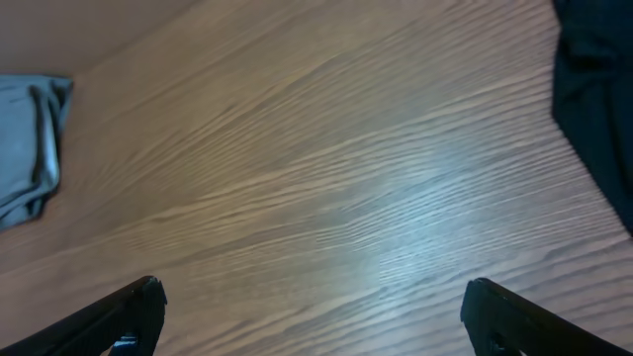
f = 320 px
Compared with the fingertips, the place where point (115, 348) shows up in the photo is lower.
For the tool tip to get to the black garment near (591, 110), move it 241 mm right, 9 mm up and 206 mm forward.
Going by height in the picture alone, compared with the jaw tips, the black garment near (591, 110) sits higher.
